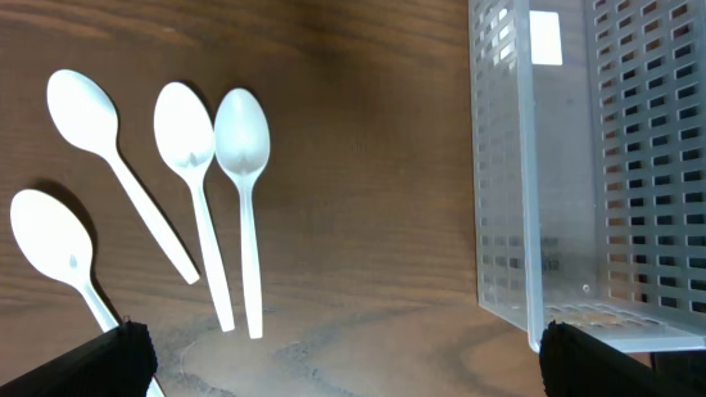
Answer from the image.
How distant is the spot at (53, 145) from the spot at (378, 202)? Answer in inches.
roughly 8.8 inches

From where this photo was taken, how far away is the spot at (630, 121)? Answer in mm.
roughly 306 millimetres

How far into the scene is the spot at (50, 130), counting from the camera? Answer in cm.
roughly 27.1 centimetres

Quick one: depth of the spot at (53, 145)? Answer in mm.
roughly 271 millimetres

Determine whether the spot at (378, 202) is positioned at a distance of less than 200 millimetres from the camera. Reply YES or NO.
NO

